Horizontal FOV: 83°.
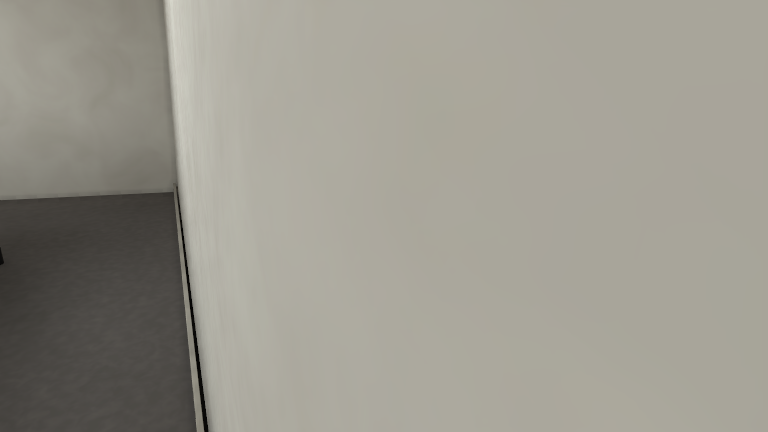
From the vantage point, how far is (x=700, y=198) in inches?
1.72

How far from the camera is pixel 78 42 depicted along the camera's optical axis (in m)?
3.126

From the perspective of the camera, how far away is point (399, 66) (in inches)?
3.81

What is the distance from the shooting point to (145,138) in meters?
3.509

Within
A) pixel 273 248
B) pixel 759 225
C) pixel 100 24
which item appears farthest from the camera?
pixel 100 24

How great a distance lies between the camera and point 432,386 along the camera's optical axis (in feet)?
0.310

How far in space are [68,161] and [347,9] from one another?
4.031 meters

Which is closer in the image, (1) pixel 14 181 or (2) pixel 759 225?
(2) pixel 759 225

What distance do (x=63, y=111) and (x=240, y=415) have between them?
12.029 feet

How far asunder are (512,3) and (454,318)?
56 millimetres

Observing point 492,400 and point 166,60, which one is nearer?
point 492,400

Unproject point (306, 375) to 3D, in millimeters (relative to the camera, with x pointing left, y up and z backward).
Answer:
(35, -71, -194)

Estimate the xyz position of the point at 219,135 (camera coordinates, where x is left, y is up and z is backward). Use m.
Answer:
(0.167, 0.082, -0.442)

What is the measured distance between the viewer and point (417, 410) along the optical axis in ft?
0.334

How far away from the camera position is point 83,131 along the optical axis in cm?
331.5

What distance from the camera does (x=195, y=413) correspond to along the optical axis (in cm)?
139.9

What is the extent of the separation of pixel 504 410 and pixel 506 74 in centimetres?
5.5

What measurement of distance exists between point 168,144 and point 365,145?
394.6 centimetres

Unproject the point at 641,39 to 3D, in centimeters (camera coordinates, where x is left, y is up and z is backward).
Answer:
(-2.8, 1.9, -4.8)

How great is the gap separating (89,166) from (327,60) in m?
4.000

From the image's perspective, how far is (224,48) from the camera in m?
0.357

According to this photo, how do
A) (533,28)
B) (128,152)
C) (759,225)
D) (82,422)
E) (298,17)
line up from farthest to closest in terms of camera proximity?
(128,152) → (82,422) → (298,17) → (533,28) → (759,225)

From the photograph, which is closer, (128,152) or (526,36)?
(526,36)
